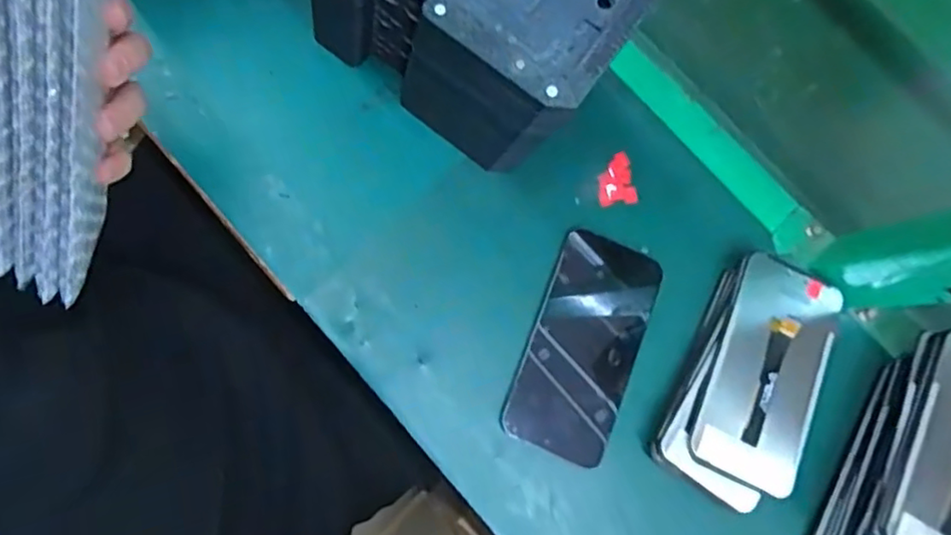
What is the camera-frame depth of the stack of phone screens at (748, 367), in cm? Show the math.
Edge pixels: (802, 271), (712, 497)
Physical span parallel to the image plane ≈ 17.3 cm
Span in pixels = √((802 − 712)² + (497 − 271)²) = 243 px
Focal length ≈ 620 px
Depth = focal length × physical span / span in pixels = 620 × 17.3 / 243 = 44.1 cm
